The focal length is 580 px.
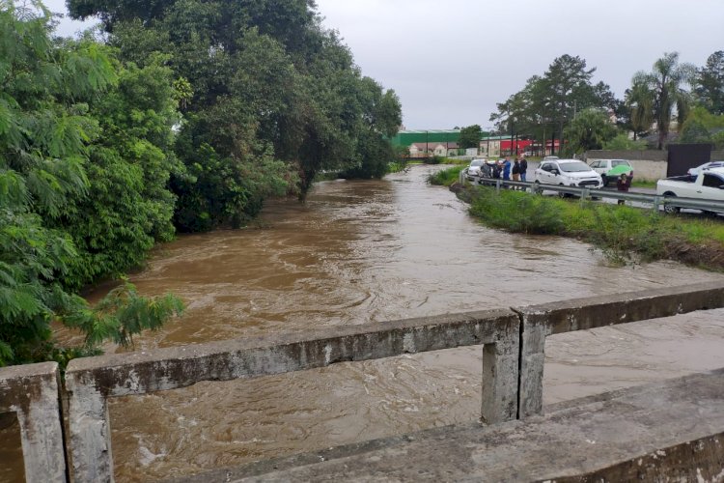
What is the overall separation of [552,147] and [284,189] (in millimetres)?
58843

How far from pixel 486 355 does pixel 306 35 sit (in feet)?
81.7

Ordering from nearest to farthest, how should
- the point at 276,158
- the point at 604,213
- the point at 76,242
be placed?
the point at 76,242
the point at 604,213
the point at 276,158

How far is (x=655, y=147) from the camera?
47938 mm

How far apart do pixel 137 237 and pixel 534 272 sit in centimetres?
859

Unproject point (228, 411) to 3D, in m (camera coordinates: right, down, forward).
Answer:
(-1.44, 1.83, 6.20)

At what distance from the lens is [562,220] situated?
17.8 metres

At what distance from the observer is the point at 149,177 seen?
13555 mm

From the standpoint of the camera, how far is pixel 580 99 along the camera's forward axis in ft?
215

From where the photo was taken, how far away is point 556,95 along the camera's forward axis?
66375mm

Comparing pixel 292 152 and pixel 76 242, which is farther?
pixel 292 152

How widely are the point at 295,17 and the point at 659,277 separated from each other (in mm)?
17824

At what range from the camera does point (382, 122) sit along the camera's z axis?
43.2 meters

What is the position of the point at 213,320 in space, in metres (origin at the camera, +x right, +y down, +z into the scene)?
(-2.43, 1.29, 9.45)

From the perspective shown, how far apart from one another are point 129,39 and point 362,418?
54.6 feet

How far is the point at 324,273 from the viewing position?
1299 centimetres

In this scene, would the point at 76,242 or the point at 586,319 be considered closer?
the point at 586,319

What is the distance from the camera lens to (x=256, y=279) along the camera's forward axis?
40.9ft

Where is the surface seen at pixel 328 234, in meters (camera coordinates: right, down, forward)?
(-1.10, -0.24, 19.08)

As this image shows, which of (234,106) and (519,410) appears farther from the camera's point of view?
(234,106)

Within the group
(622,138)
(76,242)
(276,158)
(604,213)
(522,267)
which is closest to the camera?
(76,242)

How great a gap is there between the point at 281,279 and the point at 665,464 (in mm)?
10009

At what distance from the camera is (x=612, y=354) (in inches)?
307
